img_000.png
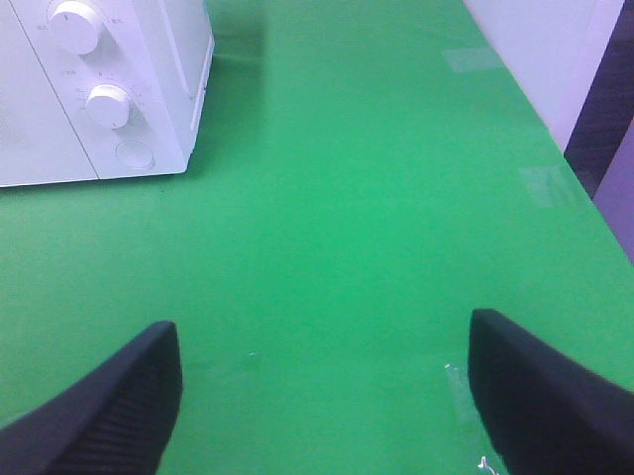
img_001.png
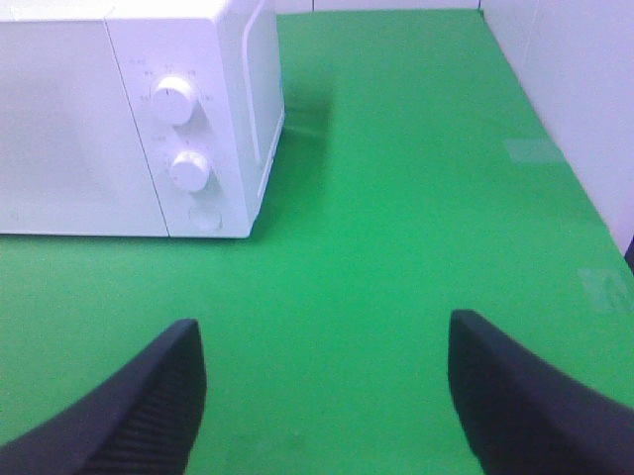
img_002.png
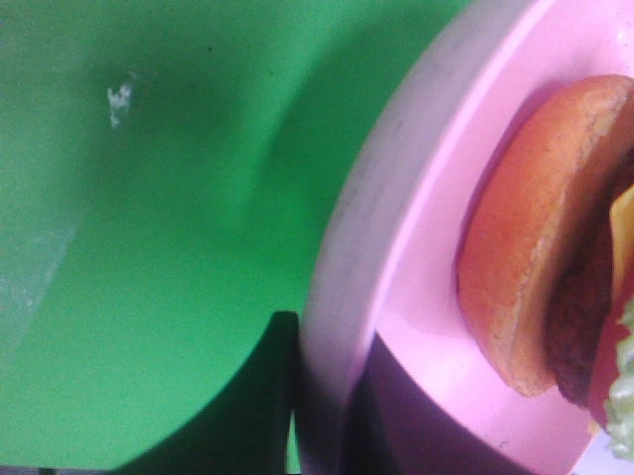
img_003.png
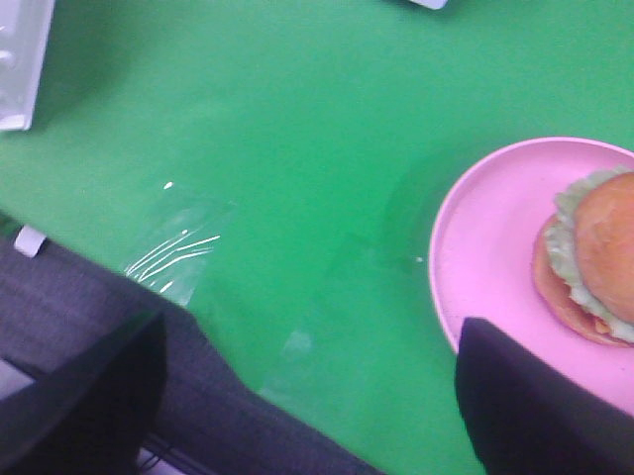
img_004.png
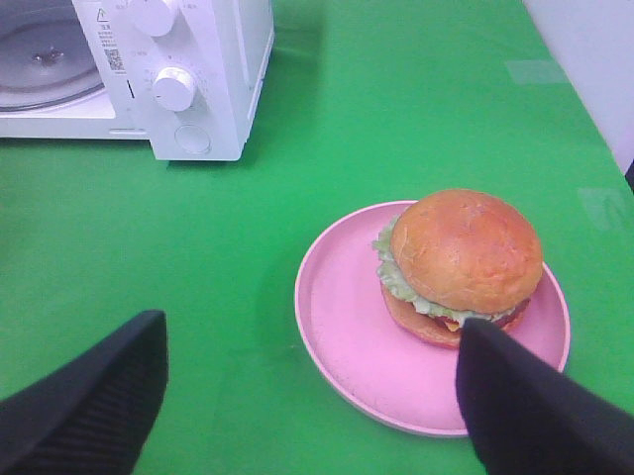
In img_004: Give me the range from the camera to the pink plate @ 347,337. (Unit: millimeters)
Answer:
373 millimetres
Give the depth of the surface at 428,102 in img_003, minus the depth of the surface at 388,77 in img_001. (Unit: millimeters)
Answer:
-457 millimetres
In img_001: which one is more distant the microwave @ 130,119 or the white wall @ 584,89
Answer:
The white wall
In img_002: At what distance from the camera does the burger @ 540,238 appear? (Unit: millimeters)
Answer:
132 millimetres
